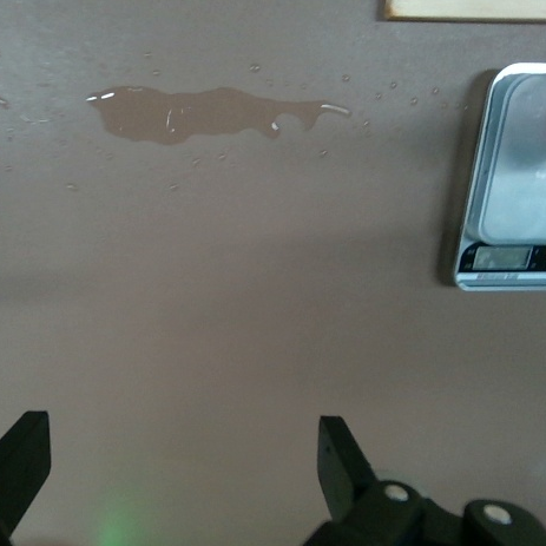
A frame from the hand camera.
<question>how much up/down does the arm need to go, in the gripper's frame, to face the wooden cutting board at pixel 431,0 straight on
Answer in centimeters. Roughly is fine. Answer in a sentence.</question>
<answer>You need 26 cm up.</answer>
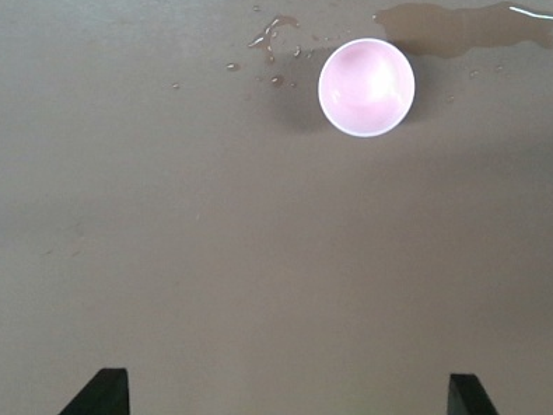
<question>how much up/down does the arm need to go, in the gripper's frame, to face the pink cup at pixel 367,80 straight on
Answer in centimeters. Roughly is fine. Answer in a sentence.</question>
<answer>You need 14 cm up.</answer>
